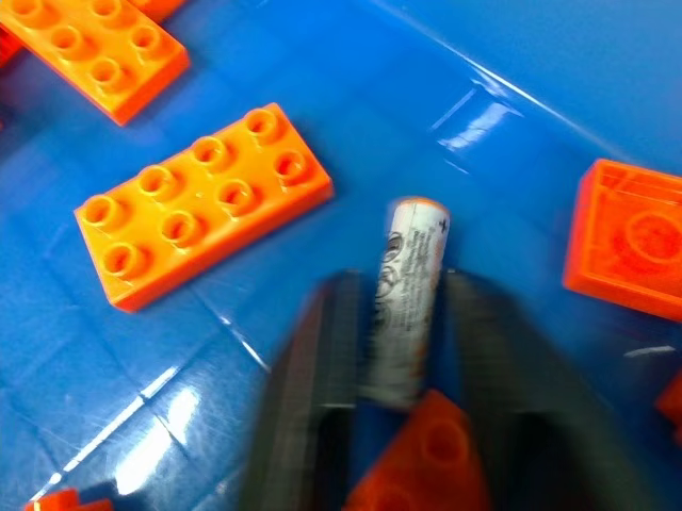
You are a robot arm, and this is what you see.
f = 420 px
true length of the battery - 49 mm.
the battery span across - 13 mm.
